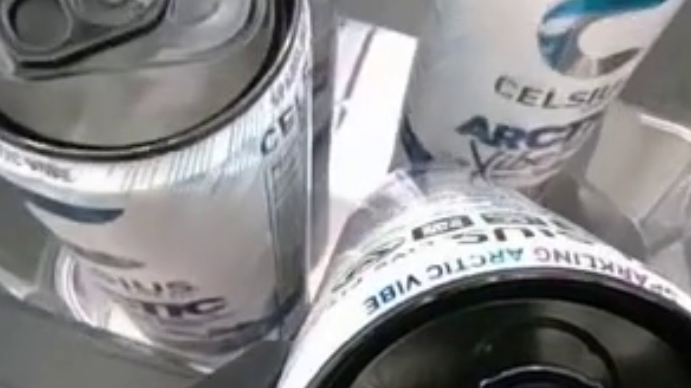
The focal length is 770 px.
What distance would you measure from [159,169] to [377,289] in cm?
4.5

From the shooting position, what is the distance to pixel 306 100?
13.7cm

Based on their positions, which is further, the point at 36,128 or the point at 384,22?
the point at 384,22

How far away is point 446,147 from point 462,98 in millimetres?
26

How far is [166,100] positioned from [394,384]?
57mm

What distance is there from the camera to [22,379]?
250 millimetres

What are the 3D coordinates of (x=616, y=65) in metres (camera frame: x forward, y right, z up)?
(0.168, 0.061, 0.029)

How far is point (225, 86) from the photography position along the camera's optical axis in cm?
11.6

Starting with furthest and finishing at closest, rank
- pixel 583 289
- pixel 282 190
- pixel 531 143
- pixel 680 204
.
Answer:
pixel 680 204
pixel 531 143
pixel 282 190
pixel 583 289

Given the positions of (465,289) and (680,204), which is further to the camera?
(680,204)

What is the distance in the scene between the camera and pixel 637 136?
0.293 meters

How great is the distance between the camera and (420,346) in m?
0.077

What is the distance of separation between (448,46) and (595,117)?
0.044m

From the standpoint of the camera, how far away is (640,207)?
28.0cm

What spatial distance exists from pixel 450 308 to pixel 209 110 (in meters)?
0.054

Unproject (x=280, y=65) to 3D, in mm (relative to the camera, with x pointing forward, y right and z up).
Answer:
(117, -9, 19)

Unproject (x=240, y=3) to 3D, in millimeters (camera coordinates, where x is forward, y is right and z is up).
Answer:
(119, -15, 28)

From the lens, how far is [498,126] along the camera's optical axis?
0.193 meters

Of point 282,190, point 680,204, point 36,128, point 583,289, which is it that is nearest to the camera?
point 583,289

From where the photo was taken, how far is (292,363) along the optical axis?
0.086 m

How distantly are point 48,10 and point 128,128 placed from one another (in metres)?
0.021

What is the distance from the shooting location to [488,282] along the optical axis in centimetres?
7.5
